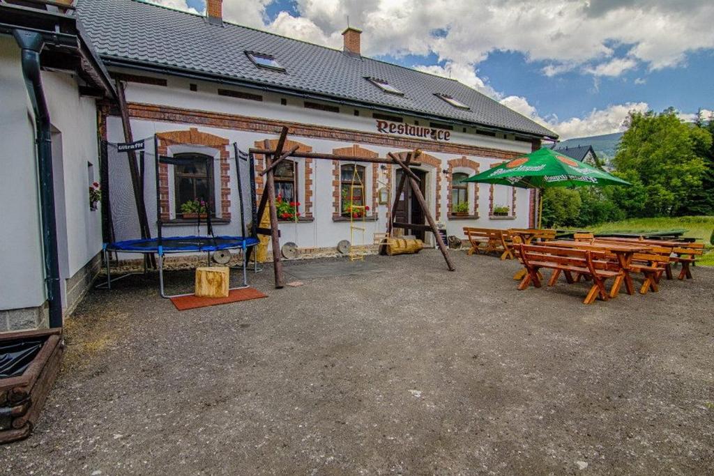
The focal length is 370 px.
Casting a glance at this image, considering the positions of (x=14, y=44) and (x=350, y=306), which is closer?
(x=14, y=44)

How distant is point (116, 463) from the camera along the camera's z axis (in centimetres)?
202

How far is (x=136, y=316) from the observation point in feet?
15.0

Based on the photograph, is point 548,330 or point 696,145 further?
point 696,145

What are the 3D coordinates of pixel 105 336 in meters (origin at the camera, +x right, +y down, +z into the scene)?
(-2.65, 1.04, 3.88)

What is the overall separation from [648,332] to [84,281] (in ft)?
24.9

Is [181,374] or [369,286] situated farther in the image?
[369,286]

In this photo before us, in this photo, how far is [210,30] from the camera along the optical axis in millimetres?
10844

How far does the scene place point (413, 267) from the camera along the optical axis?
8.27 m

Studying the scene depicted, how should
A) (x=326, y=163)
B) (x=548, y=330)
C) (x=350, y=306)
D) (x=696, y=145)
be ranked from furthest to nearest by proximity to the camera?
(x=696, y=145), (x=326, y=163), (x=350, y=306), (x=548, y=330)

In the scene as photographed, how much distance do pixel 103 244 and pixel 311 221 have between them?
14.7ft

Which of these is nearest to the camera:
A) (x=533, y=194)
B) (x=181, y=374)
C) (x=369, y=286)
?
(x=181, y=374)

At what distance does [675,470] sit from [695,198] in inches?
1087

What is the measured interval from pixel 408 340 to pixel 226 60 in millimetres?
8172

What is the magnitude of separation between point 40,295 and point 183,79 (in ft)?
19.1

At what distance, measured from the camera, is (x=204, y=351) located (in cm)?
355

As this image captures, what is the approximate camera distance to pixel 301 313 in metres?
4.81

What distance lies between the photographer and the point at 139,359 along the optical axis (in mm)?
3357

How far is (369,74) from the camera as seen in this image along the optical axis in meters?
12.8

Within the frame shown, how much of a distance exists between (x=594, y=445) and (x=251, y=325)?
3.41m

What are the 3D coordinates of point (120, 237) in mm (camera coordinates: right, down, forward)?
(-4225, -12, 6566)

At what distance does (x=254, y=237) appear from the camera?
716 centimetres

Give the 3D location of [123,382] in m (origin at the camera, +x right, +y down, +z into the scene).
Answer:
(-1.85, 1.15, 2.92)
